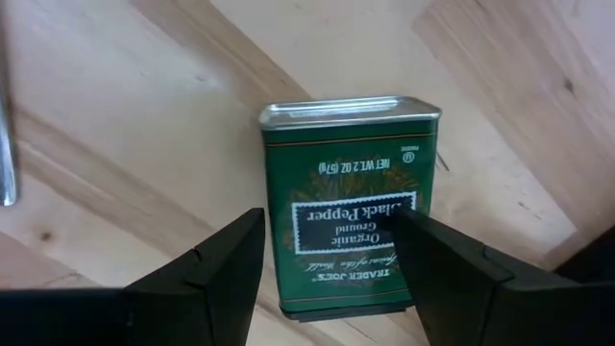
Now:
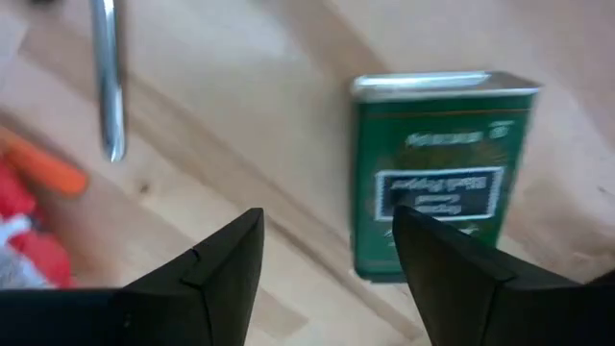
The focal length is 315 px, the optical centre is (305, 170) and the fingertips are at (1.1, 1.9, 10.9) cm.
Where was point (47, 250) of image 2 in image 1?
out of view
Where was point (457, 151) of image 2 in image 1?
[369, 178]
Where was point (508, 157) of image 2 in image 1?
[418, 182]
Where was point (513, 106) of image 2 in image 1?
[418, 131]
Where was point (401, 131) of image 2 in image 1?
[310, 159]
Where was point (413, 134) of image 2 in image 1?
[323, 162]
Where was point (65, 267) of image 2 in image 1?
out of view
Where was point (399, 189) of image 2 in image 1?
[315, 221]
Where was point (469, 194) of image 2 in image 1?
[384, 222]
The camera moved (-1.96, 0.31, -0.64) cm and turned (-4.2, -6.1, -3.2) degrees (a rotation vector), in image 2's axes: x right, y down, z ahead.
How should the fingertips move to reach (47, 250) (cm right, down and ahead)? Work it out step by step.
Same point in image 1: out of view, so can't triangulate
Depth: about 14.7 cm
Right of the camera: about -12.2 cm
Down from the camera: about 3.8 cm
Offset = (right, down, depth) - fingertips = (-12.2, 3.8, 14.7) - (1.1, 1.9, 10.9) = (-13.3, 1.9, 3.8) cm
If I closed now, would that point be between the fingertips? no
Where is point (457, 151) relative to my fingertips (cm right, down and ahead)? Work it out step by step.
Same point in image 1: (369, 178)
Lens distortion: small
With the camera's turn undone = (369, 178) rotated by (4.2, 6.1, 3.2) degrees = (405, 159)
Shift in x = 405 - 457 = -52 px
Pixels from centre = 405 - 305 = 100 px
Depth = (focal length * move right - pixels from centre * move ahead) / shift = (315 * (-1.96) - 100 * (-0.64)) / (-52) = (-617.4 - (-64)) / (-52) = -553.4 / (-52) = 10.6 cm
Right of the camera = (x - centre x) * depth / focal length = (457 - 305) * 10.6 / 315 = 5.1 cm
Down from the camera = (y - centre y) * depth / focal length = (151 - 170) * 10.6 / 315 = -0.6 cm
Offset = (right, down, depth) - fingertips = (5.1, -0.6, 10.6) - (1.1, 1.9, 10.9) = (4.0, -2.5, -0.3) cm
If I closed now, would that point be between the fingertips? no
